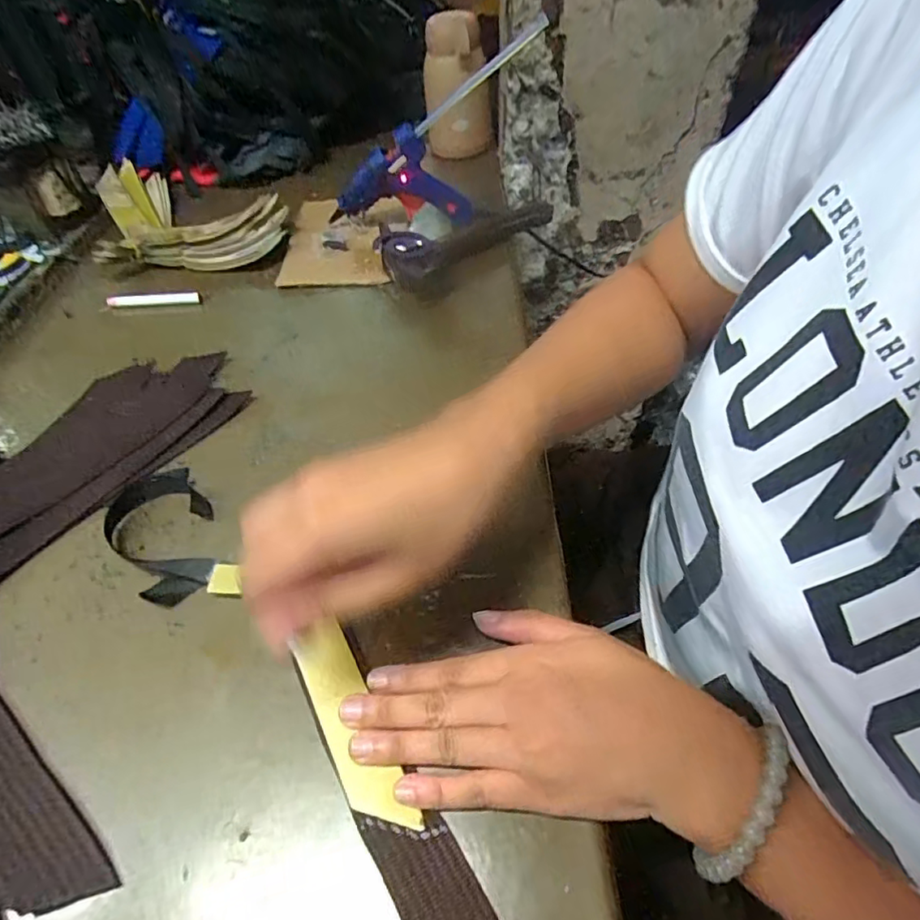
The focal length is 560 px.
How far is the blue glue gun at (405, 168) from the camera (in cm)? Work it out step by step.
Opposite edges: (335, 211), (478, 211)
True span: about 13.9 cm
Apparent span = 478 - 335 = 143 px
Distance from the camera = focal length * true span / apparent span = 560 * 13.9 / 143 = 54.4 cm
